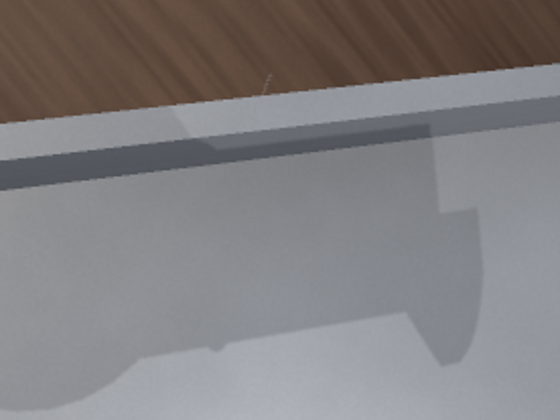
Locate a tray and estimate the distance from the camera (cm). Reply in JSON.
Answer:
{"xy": [311, 339], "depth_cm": 15.4}

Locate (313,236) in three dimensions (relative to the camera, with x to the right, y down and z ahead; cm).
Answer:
(0.8, 0.6, 15.6)

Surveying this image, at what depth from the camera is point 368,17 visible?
16.4cm

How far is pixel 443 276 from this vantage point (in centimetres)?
16.0

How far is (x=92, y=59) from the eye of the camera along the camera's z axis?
15.5 cm

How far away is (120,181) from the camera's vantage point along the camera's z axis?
15.1 centimetres

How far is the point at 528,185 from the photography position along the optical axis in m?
0.164

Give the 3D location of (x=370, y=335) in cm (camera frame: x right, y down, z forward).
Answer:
(2.2, 3.0, 15.6)

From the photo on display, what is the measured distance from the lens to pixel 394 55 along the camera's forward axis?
16.5 cm

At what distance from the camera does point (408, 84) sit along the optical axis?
0.393 ft

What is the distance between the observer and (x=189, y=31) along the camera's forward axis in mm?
158
